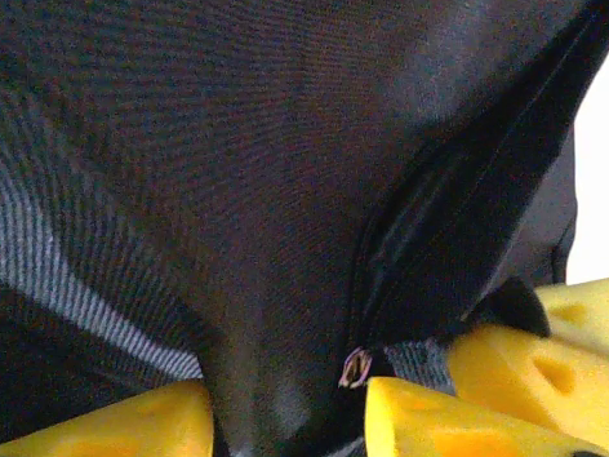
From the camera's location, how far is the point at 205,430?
0.272 feet

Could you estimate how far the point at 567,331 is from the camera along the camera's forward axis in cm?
9.0

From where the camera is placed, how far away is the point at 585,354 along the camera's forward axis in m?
0.09

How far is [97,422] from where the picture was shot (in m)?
0.07

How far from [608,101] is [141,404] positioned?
2.211ft

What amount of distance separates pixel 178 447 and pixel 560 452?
0.163 feet

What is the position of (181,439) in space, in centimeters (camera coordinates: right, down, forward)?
(-1.7, 2.9, 7.0)

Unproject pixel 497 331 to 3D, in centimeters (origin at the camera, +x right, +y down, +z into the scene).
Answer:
(3.4, 1.8, 9.2)

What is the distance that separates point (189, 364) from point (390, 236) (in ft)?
0.21

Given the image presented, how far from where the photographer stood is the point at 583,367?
0.08 m

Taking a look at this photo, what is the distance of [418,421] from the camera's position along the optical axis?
7.4 cm

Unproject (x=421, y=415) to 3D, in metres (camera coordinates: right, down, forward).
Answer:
(0.017, 0.028, 0.077)

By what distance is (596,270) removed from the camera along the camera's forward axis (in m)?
0.62

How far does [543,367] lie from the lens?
86mm

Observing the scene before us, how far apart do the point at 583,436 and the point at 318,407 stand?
2.22 inches

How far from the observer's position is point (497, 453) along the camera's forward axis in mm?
72
